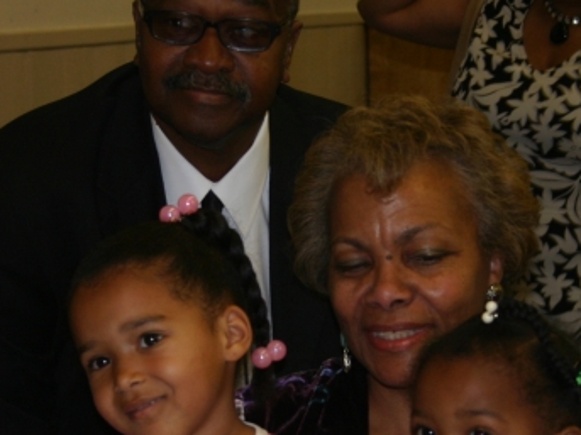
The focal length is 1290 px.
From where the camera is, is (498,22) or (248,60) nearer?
(248,60)

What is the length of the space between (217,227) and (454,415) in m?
0.54

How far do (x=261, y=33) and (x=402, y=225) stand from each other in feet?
1.46

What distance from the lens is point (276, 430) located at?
2.11m

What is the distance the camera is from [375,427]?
2.15m

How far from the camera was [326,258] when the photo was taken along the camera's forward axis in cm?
223

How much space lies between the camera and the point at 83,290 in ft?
6.20

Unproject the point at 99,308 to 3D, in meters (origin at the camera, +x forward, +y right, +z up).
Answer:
(1.85, -0.28, -0.13)

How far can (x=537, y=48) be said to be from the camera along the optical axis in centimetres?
390

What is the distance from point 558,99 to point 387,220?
6.04 feet

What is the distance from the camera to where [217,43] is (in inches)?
87.6

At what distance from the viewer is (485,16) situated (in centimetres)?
402

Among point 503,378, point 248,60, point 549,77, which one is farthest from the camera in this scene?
point 549,77

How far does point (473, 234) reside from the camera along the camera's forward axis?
213cm

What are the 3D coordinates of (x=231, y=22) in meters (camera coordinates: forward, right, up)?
(2.24, -0.10, 0.34)

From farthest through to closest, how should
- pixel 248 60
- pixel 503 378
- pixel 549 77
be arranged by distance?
pixel 549 77
pixel 248 60
pixel 503 378

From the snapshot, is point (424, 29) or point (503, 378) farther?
point (424, 29)

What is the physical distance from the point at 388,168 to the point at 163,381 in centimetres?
54

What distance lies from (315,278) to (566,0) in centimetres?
191

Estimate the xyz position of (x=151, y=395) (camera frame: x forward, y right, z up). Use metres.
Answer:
(1.81, -0.20, -0.25)

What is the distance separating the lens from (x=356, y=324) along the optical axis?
2.10 m

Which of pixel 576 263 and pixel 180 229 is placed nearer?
pixel 180 229

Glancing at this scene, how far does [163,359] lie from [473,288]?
55cm
